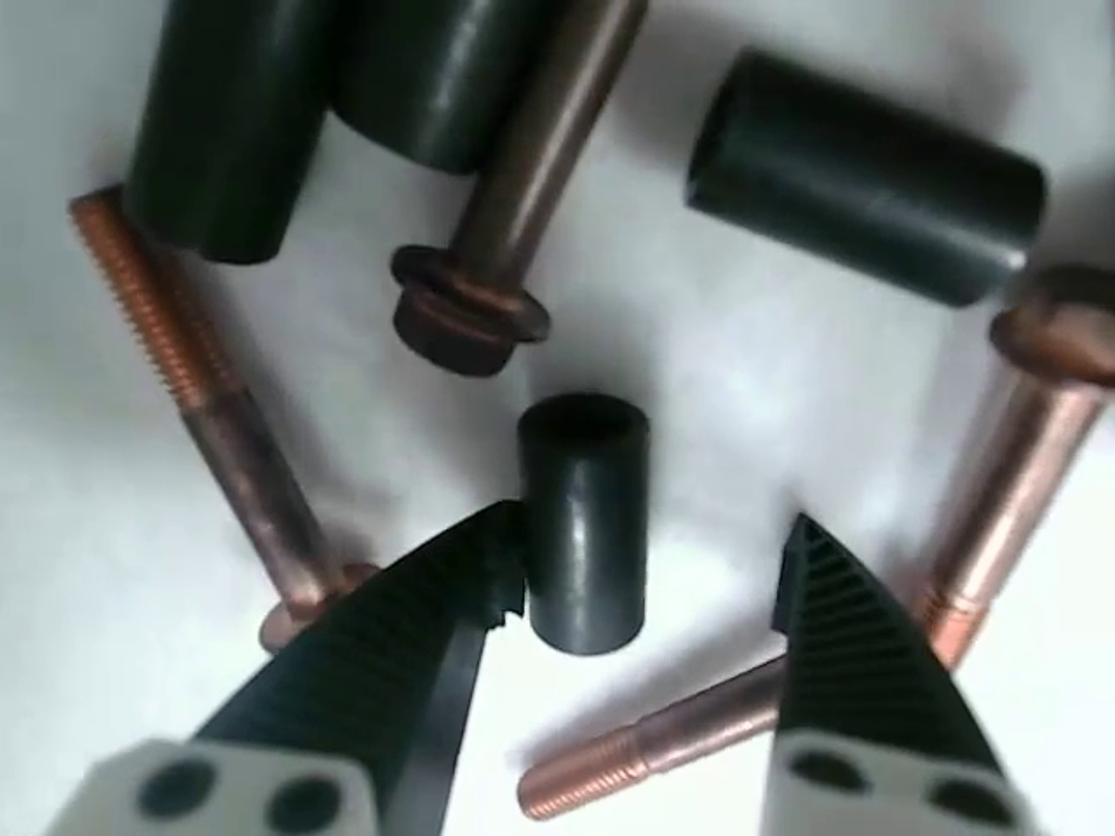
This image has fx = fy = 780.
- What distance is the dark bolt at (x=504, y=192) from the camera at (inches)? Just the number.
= 3.9
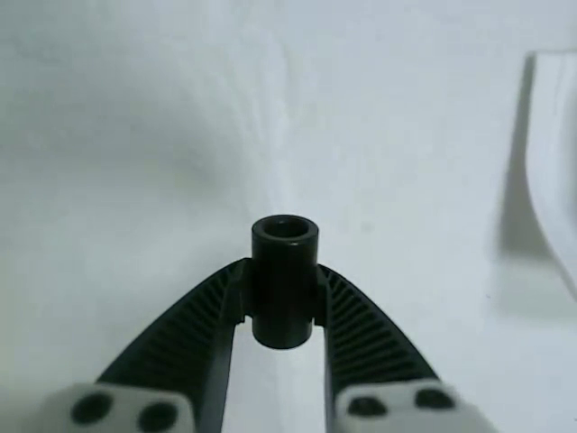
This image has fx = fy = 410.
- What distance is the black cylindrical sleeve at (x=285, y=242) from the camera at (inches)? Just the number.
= 4.8
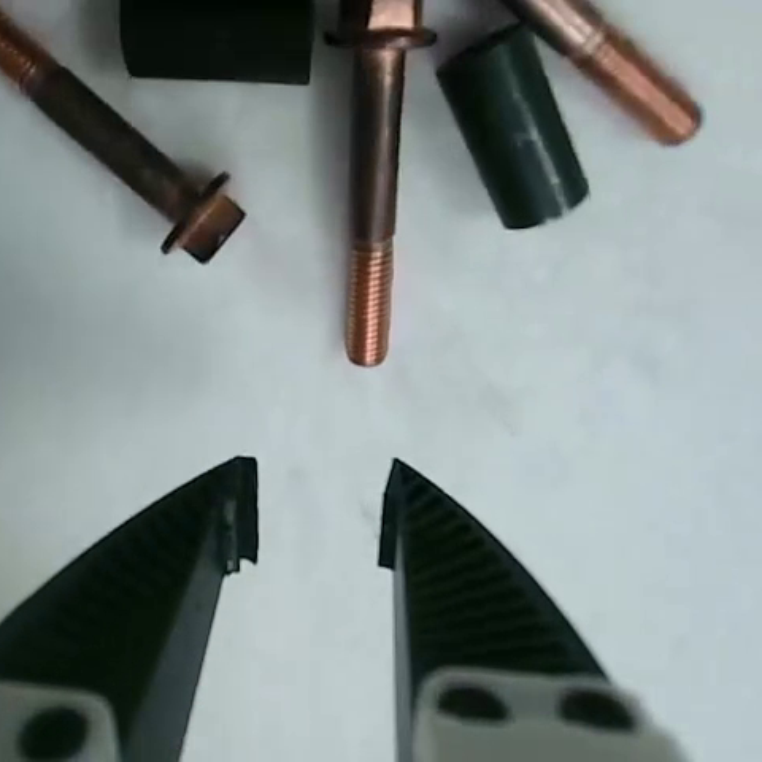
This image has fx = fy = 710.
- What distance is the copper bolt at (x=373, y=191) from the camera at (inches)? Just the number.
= 5.6
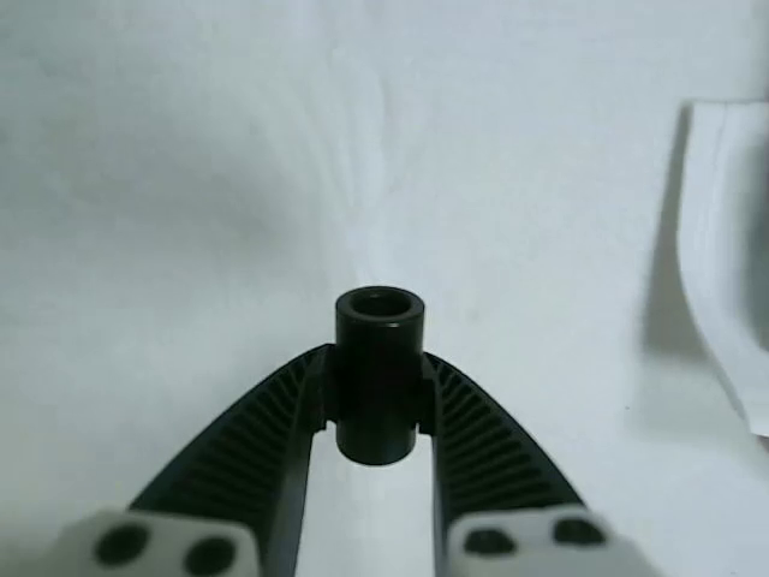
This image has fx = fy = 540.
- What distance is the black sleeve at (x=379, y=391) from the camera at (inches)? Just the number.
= 5.0
